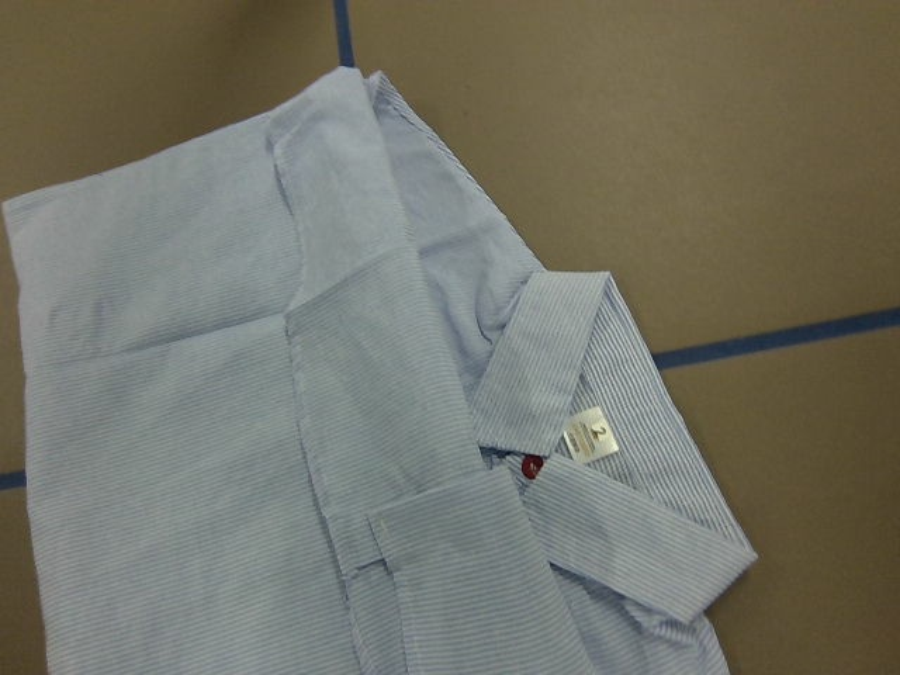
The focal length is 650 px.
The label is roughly 0.9 inches across.
